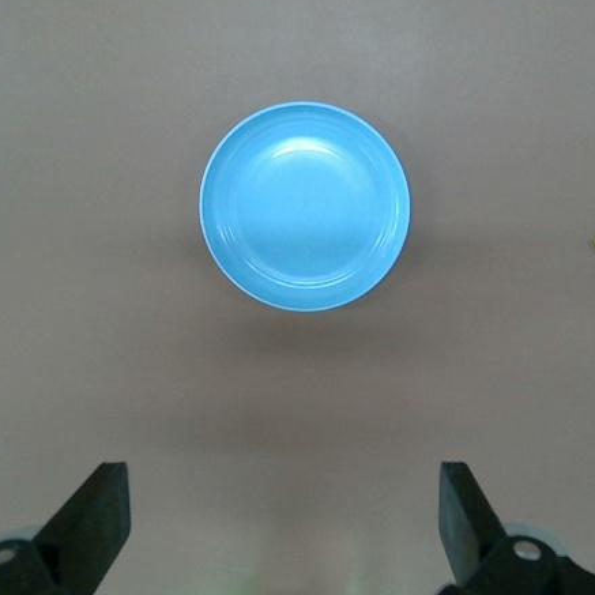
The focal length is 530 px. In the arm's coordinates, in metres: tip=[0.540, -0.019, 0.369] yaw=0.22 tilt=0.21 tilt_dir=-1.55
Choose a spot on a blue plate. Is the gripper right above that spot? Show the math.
Blue plate: at (307, 207)
Where the gripper would land: (323, 229)
Gap right in the image ≈ -0.016 m
Gap up in the image ≈ 0.022 m
Image right, in the arm's axes = (cos(yaw), sin(yaw)) = (cos(0.22), sin(0.22)) = (0.976, 0.218)
Image up, in the arm's axes = (-sin(yaw), cos(yaw)) = (-0.218, 0.976)
Move = gap right × image right + gap up × image up = -0.016 × (0.976, 0.218) + 0.022 × (-0.218, 0.976) = (-0.020, 0.018) m
Target = tip + move = (0.540, -0.019) + (-0.020, 0.018) = (0.520, -0.001) m
Distance to move = √((-0.020)² + 0.018²) = 0.027 m
Lined up (within 0.02 m)? 0.027 ≥ 0.02, so no
